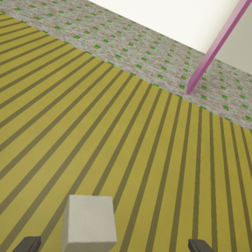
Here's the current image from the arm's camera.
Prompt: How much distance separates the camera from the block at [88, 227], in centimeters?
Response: ~13.4 cm

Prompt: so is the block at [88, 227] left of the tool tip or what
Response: Yes

